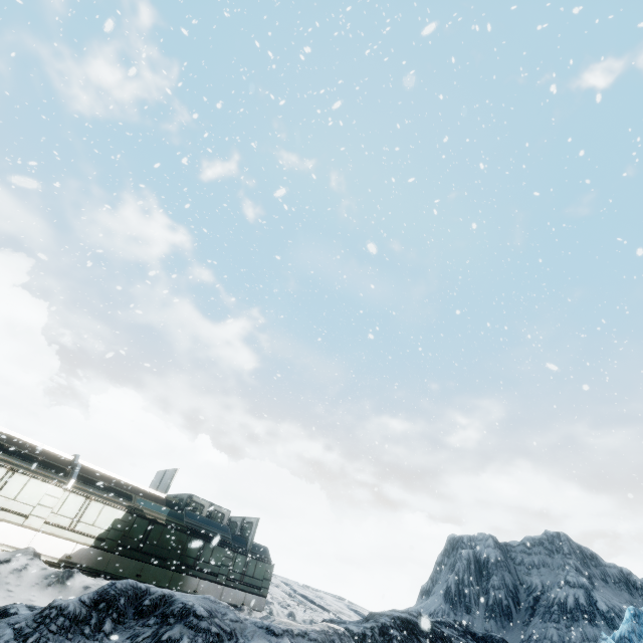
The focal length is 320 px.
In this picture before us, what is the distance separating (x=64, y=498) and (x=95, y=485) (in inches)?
235

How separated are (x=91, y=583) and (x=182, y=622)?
1179 centimetres

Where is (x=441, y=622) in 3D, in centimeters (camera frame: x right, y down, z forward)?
(710, 1780, 1902)

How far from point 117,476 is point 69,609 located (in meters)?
19.0

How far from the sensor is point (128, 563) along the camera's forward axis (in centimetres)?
1656

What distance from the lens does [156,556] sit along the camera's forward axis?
17.5 m

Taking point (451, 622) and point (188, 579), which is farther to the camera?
point (451, 622)

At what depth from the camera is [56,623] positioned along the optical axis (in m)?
4.24

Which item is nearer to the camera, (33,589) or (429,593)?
(33,589)

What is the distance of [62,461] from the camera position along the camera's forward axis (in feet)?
58.7

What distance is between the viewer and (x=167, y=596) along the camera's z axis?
530cm

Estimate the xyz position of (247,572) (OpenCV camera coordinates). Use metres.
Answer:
(-4.81, 16.31, 20.92)

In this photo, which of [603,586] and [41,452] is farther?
[603,586]

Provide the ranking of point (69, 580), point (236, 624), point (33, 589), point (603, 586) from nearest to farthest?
point (236, 624) < point (33, 589) < point (69, 580) < point (603, 586)

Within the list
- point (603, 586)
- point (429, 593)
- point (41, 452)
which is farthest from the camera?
point (429, 593)

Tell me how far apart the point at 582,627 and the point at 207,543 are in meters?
24.5

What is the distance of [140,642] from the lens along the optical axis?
171 inches

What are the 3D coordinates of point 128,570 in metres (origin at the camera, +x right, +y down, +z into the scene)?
(-9.91, 12.74, 16.47)

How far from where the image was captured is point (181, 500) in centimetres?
2197

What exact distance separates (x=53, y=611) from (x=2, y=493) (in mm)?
14770

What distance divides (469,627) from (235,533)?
53.7 ft

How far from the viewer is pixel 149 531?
58.0 feet

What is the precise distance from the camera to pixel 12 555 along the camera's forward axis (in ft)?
39.8
